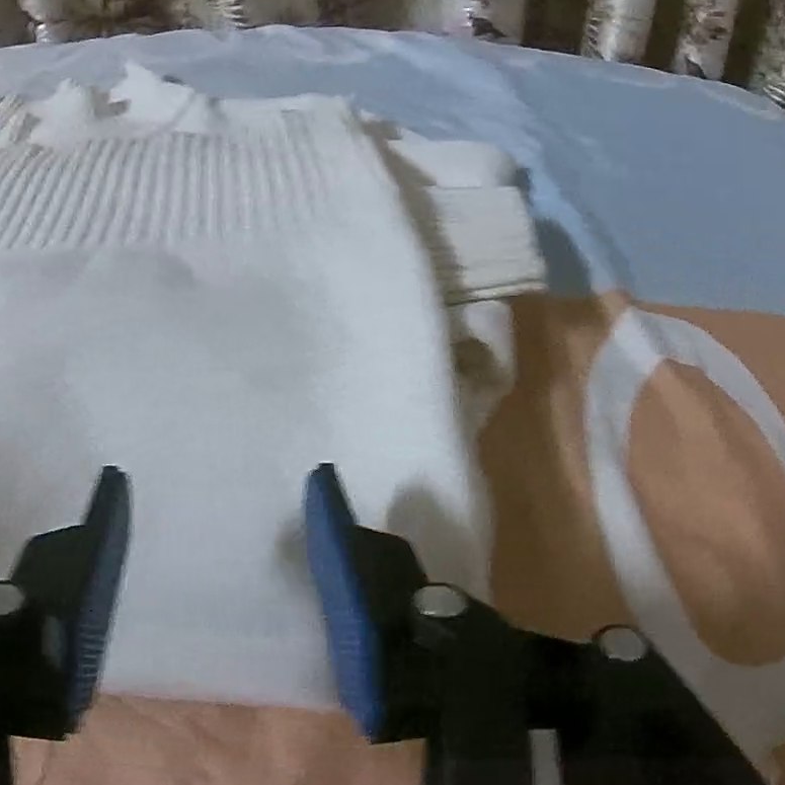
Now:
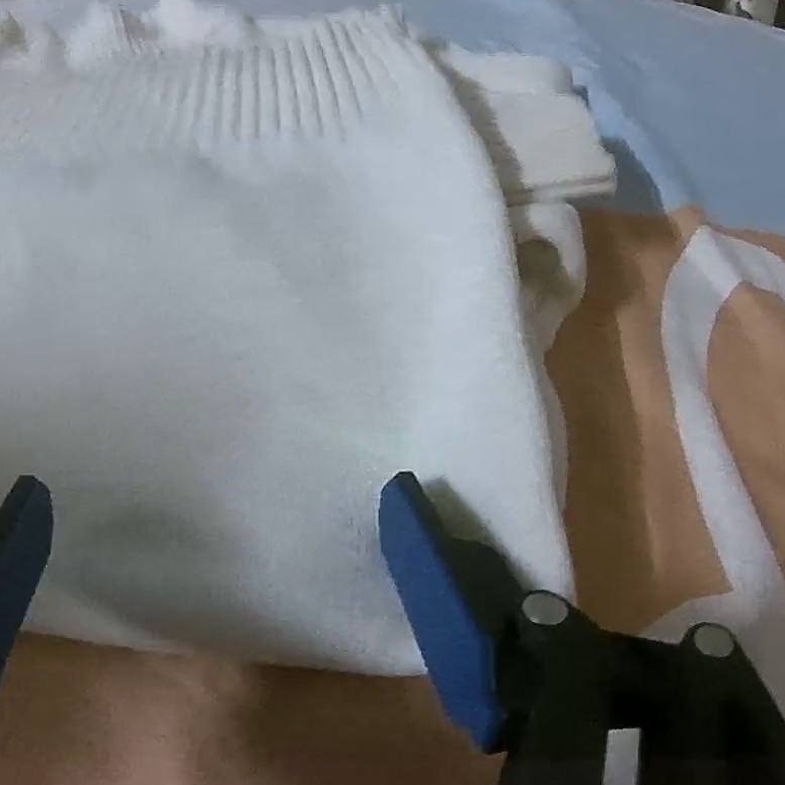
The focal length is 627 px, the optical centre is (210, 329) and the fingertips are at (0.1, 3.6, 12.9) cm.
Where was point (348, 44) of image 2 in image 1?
[304, 133]
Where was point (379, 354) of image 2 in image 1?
[329, 443]
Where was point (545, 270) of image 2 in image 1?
[478, 364]
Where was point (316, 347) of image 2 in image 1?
[273, 437]
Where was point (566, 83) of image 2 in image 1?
[508, 171]
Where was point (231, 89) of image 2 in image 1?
[195, 177]
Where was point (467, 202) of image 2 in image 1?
[409, 296]
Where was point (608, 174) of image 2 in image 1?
[538, 275]
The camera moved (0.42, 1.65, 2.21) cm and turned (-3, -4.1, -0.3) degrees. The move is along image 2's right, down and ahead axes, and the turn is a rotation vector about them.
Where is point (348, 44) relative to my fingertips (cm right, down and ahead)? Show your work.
In image 1: (304, 133)
Lens distortion: too large to triangulate
Estimated depth ≈ 23.1 cm
Right of the camera ≈ 5.6 cm
Down from the camera ≈ -11.6 cm
Offset = (right, down, depth) - fingertips = (5.6, -11.6, 23.1) - (0.1, 3.6, 12.9) = (5.5, -15.2, 10.2) cm
Is that point where the fingertips would close? no
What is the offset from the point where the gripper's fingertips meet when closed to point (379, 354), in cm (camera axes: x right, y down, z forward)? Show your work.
In image 1: (329, 443)
Lens distortion: small
Corrected for the turn = (329, 443) rotated by (3, 4.1, 0.3) degrees = (375, 412)
Shift in y = 412 - 354 = 58 px
Pixels from centre = 412 - 329 = 83 px
Depth = (focal length · move down - pixels from centre · move ahead) / shift = (627 · 1.65 - 83 · 2.21) / 58 = (1034.55 - 183.43) / 58 = 851.12 / 58 = 14.7 cm
Right of the camera = (x - centre x) · depth / focal length = (379 - 210) · 14.7 / 627 = 4.0 cm
Down from the camera = (y - centre y) · depth / focal length = (354 - 329) · 14.7 / 627 = 0.6 cm
Offset = (right, down, depth) - fingertips = (4.0, 0.6, 14.7) - (0.1, 3.6, 12.9) = (3.9, -3.0, 1.8) cm
Is that point where the fingertips would close? no
